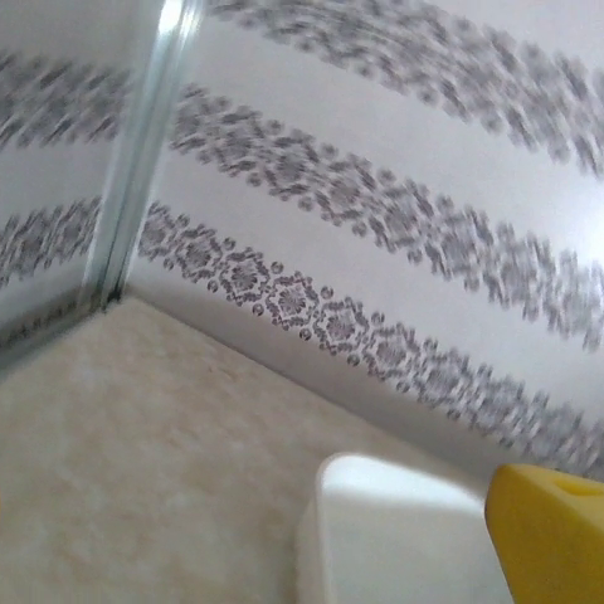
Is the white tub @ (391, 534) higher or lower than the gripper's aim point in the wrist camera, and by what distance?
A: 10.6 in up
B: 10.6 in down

B

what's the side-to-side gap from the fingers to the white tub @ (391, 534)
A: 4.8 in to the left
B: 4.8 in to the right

B

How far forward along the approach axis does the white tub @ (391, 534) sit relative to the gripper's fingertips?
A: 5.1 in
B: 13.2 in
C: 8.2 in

C

